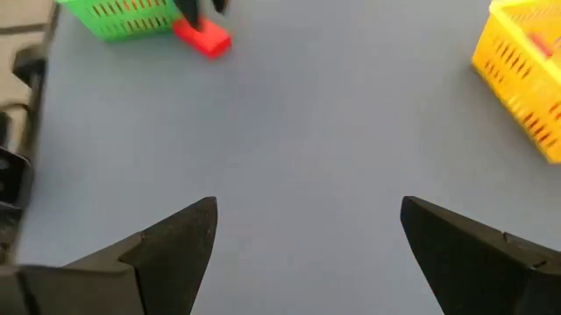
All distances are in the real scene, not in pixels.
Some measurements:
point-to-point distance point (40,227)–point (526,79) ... 15 in.
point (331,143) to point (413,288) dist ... 5 in.
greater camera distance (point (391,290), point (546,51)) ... Point (546,51).
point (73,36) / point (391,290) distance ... 15 in.
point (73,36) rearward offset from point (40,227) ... 4 in.
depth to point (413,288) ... 7 in.
